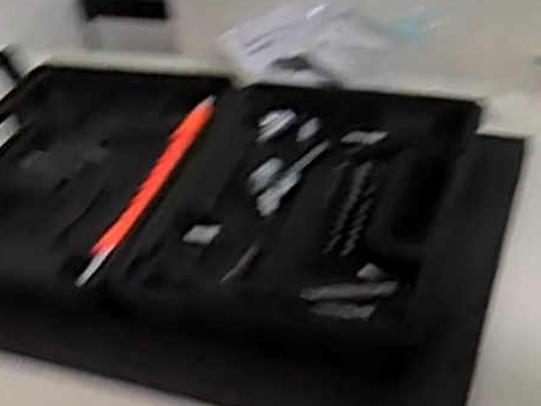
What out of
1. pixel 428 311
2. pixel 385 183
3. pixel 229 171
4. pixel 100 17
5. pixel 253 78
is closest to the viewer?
pixel 428 311

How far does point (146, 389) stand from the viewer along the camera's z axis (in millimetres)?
426

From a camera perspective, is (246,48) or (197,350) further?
(246,48)

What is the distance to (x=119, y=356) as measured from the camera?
43.6 cm

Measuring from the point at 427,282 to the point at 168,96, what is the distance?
10.18 inches

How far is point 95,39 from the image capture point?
838mm

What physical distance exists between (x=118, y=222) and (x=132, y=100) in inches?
5.43

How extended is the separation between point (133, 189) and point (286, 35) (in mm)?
173

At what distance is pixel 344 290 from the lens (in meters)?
0.414

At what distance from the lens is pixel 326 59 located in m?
0.627

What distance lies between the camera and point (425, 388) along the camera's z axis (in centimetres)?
38.7

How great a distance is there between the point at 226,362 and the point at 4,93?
0.993 feet

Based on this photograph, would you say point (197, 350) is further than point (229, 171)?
No

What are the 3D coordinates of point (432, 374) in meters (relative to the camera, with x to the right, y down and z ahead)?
(0.077, 0.081, 0.391)

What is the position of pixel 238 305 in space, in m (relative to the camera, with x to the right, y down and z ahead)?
(-0.016, 0.052, 0.421)

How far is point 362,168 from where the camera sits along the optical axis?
0.476 m

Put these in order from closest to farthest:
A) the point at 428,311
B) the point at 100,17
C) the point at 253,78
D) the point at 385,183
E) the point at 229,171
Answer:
the point at 428,311, the point at 385,183, the point at 229,171, the point at 253,78, the point at 100,17

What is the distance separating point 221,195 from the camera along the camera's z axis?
19.75 inches

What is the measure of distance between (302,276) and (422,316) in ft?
0.215

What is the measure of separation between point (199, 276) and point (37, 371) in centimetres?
9.8

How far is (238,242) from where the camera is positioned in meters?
0.471

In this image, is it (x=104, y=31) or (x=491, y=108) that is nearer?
(x=491, y=108)

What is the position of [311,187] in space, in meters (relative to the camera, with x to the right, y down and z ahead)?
(0.025, -0.009, 0.487)
